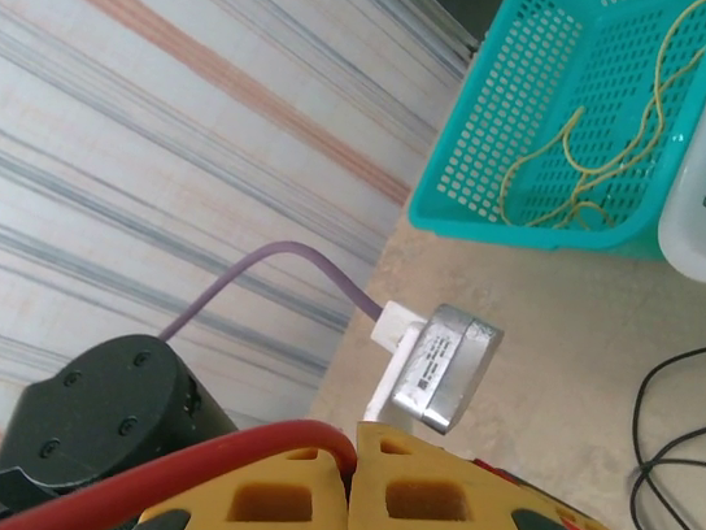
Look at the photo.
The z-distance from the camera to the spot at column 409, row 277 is 0.657 m.
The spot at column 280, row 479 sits 0.072 m from the camera.
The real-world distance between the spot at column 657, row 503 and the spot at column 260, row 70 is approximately 0.628 m.
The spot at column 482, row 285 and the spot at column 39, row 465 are 0.463 m apart.
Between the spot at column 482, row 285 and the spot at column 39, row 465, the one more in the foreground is the spot at column 39, row 465.
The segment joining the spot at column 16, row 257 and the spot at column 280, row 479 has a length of 0.627 m.
